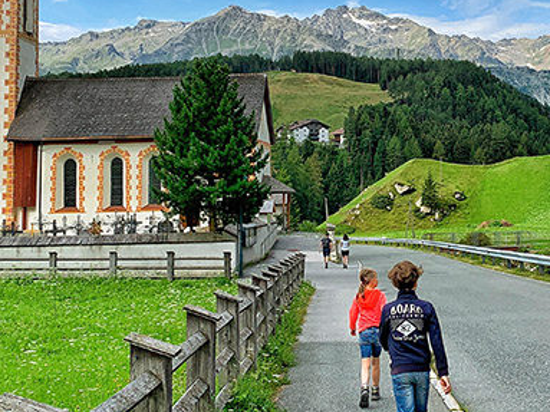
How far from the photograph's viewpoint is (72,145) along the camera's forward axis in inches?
2098

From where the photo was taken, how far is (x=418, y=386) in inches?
251

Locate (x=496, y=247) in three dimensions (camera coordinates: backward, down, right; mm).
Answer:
(-43767, 2366, 12323)

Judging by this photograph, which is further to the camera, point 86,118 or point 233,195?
point 86,118

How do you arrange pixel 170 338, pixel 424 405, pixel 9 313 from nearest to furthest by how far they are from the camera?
pixel 424 405
pixel 170 338
pixel 9 313

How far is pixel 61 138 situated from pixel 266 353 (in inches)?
1706

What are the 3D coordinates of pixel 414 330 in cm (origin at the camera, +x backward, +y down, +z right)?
(-643, 101, 112)

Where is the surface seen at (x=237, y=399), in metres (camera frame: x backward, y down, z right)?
(-8.64, 2.02, -0.36)

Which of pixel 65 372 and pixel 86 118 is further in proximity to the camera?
pixel 86 118

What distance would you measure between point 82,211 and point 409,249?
22.6 metres

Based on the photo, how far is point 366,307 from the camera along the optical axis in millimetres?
9247

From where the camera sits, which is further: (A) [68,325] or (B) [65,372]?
(A) [68,325]

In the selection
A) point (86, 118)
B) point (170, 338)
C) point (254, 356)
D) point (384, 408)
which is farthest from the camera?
point (86, 118)

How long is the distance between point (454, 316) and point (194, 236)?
17.0 m

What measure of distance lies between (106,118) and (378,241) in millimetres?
30021

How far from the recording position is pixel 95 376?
11.3m

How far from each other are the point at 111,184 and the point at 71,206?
9.52 feet

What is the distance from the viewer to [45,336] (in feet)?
51.3

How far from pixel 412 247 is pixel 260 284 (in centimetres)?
4766

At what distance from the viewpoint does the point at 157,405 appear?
5333 millimetres

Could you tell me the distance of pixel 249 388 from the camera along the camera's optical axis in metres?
9.22

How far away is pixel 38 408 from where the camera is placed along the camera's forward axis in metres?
3.44

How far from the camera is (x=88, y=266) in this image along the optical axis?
99.8ft
